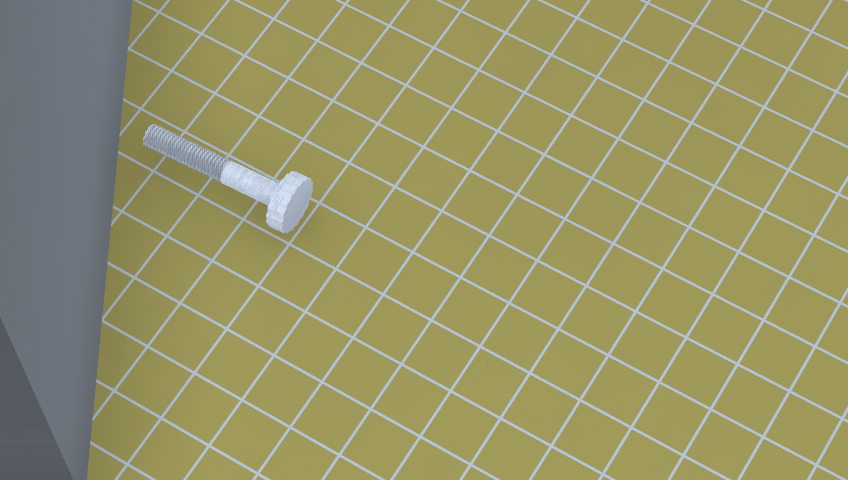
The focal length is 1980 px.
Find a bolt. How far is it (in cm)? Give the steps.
Pixel: (238, 177)
Edges: (146, 130), (305, 210)
Size in pixels = √((305 - 146)² + (210 - 130)²) = 178 px
Real size ≈ 5.8 cm
Depth = focal length × real size / size in pixels = 1980 × 5.8 / 178 = 64.5 cm
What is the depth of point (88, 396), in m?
0.593
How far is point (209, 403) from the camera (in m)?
0.602
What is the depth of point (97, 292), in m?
0.609
